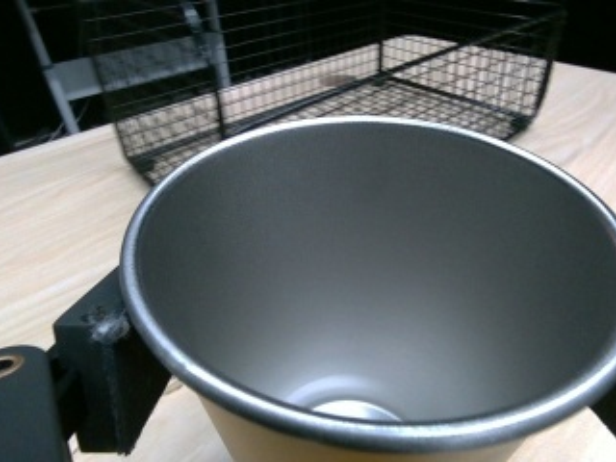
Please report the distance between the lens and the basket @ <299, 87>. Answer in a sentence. That's 522mm.
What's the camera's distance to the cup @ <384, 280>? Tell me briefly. 122mm or so.
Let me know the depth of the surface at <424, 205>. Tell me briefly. Close to 108mm.
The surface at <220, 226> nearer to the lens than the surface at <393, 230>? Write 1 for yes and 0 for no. 1
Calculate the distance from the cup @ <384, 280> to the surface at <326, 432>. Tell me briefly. Around 80mm.
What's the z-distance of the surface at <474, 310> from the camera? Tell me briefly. About 102mm from the camera.
